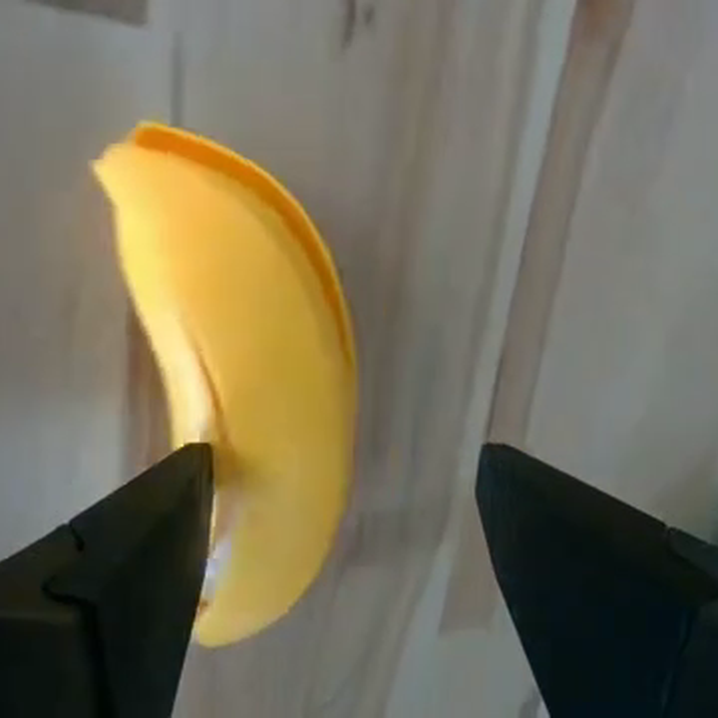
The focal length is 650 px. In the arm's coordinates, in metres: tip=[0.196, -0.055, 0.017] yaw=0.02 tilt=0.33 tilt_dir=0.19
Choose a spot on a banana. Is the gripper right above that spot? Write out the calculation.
Banana: at (246, 379)
Spot straight below the gripper: (337, 453)
Offset right in the picture: about -0.016 m
Offset up in the picture: about 0.015 m
Picture right, in the arm's axes = (cos(yaw), sin(yaw)) = (cos(0.02), sin(0.02)) = (1.000, 0.020)
Picture up, in the arm's axes = (-sin(yaw), cos(yaw)) = (-0.020, 1.000)
Move = offset right * picture right + offset up * picture up = -0.016 * (1.000, 0.020) + 0.015 * (-0.020, 1.000) = (-0.016, 0.015) m
Goal = tip + move = (0.196, -0.055) + (-0.016, 0.015) = (0.180, -0.040) m
Distance to move = sqrt((-0.016)^2 + 0.015^2) = 0.022 m
Lined up (within 0.02 m)? 0.022 >= 0.02, so no
